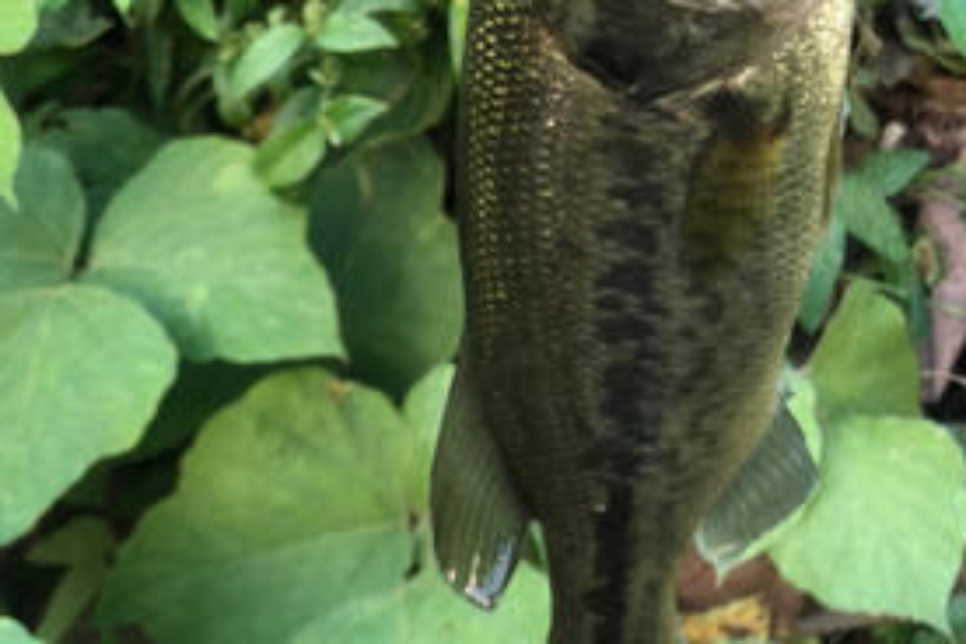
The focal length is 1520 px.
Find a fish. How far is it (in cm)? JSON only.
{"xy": [652, 152], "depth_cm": 28.1}
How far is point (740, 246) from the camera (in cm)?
29.2
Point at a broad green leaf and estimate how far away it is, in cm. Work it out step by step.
Position in the image: (271, 523)
Edge pixels: (152, 631), (393, 411)
Apparent span = √((393 - 152)² + (631 - 411)²) = 326 px
Actual span ≈ 9.4 cm
Distance = focal length × actual span / apparent span = 1520 × 9.4 / 326 = 43.8 cm
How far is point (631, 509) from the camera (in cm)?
32.2
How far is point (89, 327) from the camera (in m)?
0.40
